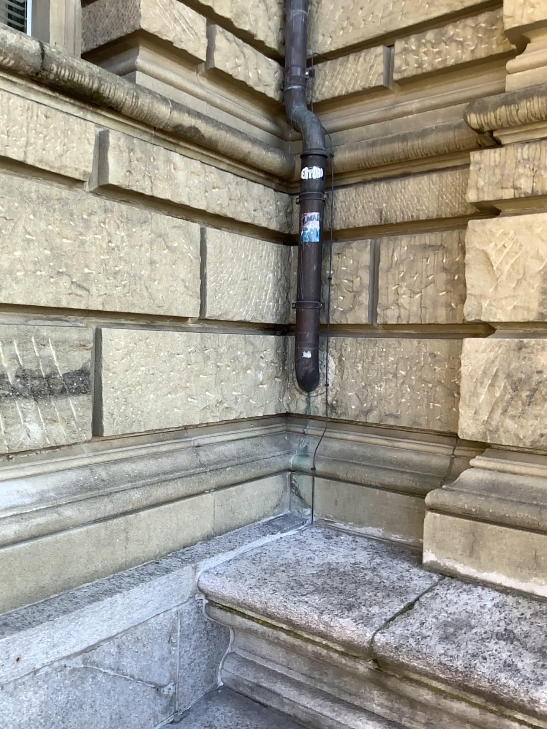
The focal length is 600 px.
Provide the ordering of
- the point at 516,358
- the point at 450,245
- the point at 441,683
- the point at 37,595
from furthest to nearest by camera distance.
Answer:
the point at 450,245 → the point at 516,358 → the point at 37,595 → the point at 441,683

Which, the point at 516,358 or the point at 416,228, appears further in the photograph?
the point at 416,228

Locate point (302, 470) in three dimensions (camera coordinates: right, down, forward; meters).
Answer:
(0.17, 0.64, 3.39)

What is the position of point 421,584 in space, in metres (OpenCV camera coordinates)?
(0.60, 0.91, 2.42)

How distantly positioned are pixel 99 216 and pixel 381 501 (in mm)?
1850

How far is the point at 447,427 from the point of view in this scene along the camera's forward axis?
114 inches

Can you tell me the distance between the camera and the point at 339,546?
2805 mm

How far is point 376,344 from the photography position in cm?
309

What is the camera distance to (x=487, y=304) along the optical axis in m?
2.55

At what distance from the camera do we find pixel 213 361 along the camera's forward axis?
9.75ft

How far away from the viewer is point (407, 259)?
3.00 metres

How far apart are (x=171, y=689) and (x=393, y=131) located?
279 cm

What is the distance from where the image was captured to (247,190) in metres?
3.16

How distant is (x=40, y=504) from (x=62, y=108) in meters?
1.47

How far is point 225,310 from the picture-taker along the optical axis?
3.04 metres

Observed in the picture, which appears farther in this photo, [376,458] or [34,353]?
[376,458]

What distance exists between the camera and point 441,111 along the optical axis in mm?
2975

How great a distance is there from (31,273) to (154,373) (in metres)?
0.72

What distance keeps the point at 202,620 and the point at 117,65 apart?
2.47 metres

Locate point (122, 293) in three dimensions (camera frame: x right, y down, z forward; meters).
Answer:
(-0.61, -0.26, 2.47)

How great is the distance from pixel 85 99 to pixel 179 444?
153 cm

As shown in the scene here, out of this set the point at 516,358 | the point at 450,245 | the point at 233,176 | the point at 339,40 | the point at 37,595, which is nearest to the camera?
the point at 37,595

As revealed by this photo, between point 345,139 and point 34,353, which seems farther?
point 345,139
